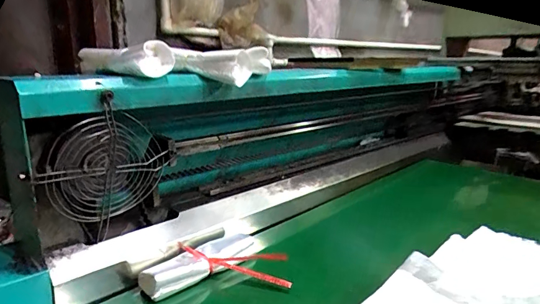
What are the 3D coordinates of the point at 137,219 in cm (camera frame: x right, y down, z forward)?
(-22.8, 11.7, 67.7)

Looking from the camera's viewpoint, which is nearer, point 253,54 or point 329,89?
point 253,54

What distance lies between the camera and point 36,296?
553 millimetres

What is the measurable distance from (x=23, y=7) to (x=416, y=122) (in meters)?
1.517

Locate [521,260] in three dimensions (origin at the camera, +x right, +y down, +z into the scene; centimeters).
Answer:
(39.0, 16.8, 61.0)

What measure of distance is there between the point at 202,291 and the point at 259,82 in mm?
382

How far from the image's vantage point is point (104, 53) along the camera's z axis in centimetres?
63.0

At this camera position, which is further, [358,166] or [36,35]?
[36,35]

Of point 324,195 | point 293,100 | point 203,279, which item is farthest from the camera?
point 324,195

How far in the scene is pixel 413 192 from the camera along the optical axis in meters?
1.046

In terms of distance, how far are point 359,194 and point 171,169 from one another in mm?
554

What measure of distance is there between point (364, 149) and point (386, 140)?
5.17 inches

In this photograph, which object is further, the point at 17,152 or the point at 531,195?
the point at 531,195

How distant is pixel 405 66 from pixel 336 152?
1.046 ft

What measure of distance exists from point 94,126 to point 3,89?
0.117m

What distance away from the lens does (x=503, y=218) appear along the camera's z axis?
116.4 centimetres

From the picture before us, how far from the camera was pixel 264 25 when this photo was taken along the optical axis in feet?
5.960

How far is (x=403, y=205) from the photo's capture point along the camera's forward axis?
1.056 metres

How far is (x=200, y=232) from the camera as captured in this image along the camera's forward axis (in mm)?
723

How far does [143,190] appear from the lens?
655mm

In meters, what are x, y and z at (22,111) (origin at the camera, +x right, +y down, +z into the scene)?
(-0.305, -0.049, 0.484)

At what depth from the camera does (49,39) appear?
151.1 cm

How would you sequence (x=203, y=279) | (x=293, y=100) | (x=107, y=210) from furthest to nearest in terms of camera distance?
(x=293, y=100), (x=203, y=279), (x=107, y=210)
